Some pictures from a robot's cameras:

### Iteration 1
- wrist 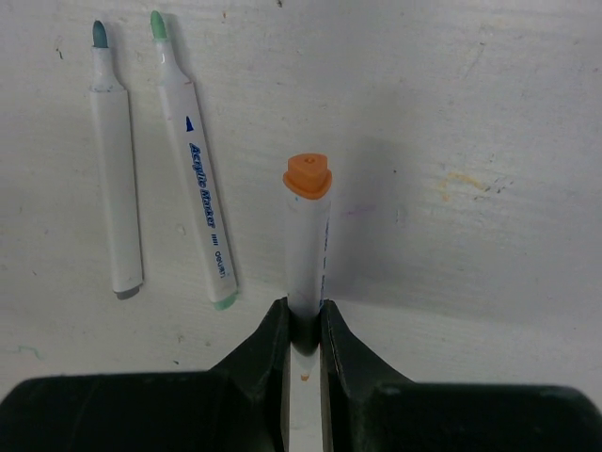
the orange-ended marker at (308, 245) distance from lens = 12.7 centimetres

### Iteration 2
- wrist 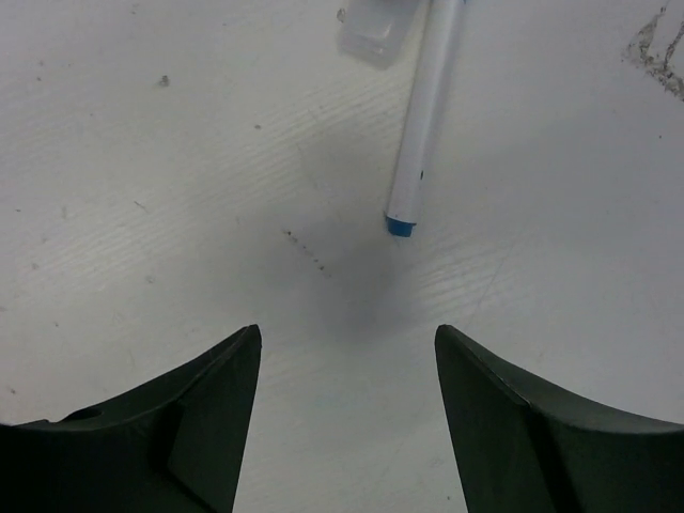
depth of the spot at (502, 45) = 16.9 centimetres
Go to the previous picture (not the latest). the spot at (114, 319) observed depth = 19.1 centimetres
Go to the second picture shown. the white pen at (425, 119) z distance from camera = 17.4 centimetres
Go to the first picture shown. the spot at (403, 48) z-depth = 10.9 centimetres
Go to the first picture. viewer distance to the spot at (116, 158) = 13.7 centimetres
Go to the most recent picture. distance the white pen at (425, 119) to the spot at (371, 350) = 10.5 centimetres
